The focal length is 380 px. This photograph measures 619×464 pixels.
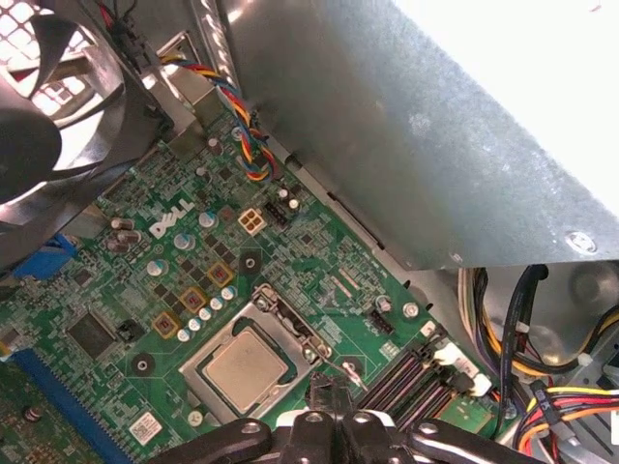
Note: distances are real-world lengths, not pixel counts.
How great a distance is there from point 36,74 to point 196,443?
10.5 cm

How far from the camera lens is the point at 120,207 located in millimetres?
204

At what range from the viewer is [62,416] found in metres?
0.179

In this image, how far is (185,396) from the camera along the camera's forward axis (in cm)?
19.5

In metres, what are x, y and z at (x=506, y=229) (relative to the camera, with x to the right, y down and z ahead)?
(0.051, -0.002, 0.098)

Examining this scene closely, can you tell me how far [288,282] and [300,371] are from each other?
4.6cm

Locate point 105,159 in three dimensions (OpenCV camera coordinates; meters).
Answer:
(-0.081, -0.030, 0.150)

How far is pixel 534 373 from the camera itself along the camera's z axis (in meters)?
0.190

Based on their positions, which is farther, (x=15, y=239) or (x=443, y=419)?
(x=443, y=419)

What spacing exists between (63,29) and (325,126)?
85 millimetres

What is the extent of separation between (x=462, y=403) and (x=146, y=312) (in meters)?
0.166

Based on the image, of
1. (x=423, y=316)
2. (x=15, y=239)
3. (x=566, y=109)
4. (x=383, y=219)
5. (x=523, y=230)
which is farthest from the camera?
(x=423, y=316)

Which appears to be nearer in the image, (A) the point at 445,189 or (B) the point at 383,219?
(A) the point at 445,189

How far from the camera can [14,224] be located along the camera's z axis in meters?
0.138

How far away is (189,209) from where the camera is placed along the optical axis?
8.10 inches

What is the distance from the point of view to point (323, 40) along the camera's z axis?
9.8cm

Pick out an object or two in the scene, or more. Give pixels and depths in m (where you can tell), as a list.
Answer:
- silver-framed socket [271,312]: 0.198 m
- fan [47,87]
- metal drive cage [435,126]: 0.088 m
- cpu [242,368]: 0.191 m
- green motherboard [175,280]: 0.201 m

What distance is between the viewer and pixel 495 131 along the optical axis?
7.4cm
